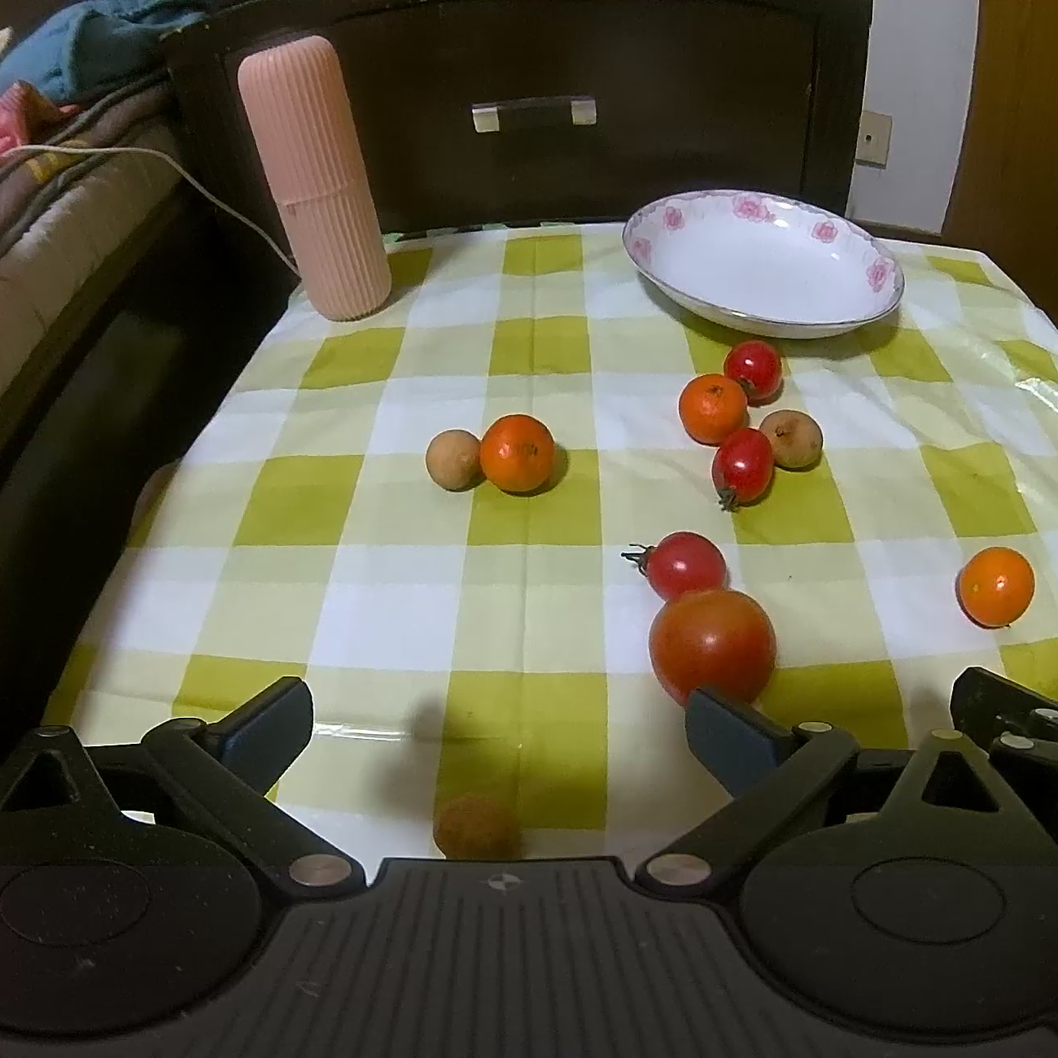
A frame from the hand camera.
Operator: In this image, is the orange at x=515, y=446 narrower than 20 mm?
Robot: No
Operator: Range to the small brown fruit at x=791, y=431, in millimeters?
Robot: 248 mm
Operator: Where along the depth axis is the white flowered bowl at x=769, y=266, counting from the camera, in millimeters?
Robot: 357 mm
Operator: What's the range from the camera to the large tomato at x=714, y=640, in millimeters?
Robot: 178 mm
